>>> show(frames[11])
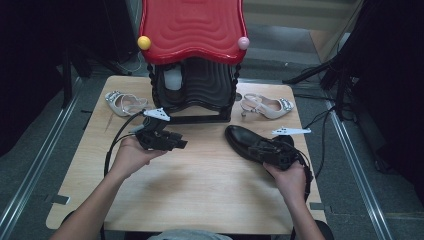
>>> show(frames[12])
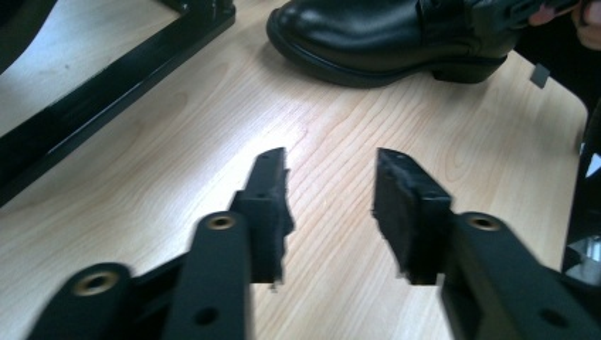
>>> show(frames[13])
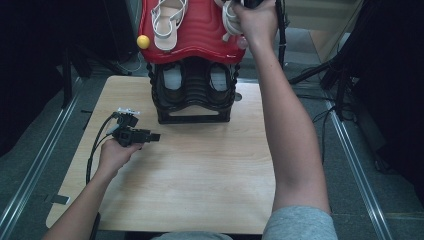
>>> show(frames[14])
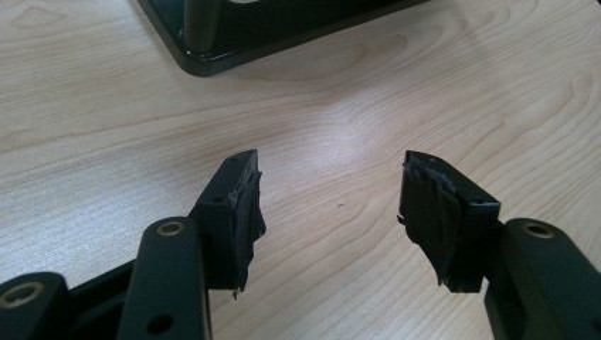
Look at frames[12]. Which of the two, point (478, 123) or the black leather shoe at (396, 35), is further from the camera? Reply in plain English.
Point (478, 123) is further away.

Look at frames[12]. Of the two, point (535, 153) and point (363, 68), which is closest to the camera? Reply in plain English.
I'd say point (363, 68).

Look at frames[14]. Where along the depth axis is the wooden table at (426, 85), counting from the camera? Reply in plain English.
The wooden table at (426, 85) sits about 22.6 centimetres away.

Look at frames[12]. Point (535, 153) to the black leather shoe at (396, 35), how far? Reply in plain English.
Just about 21.3 centimetres.

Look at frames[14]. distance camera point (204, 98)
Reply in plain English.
I'd say 16.0 centimetres.

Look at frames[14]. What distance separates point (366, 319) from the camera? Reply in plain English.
Point (366, 319) sits about 15.2 centimetres away.

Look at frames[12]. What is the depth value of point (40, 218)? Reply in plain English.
About 18.4 centimetres from the camera.

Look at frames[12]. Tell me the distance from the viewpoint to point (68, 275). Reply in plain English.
Approximately 17.5 centimetres.

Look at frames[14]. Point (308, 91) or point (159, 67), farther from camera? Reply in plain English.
I think point (308, 91).

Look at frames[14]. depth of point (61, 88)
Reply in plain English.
It's roughly 13.7 centimetres from the lens.

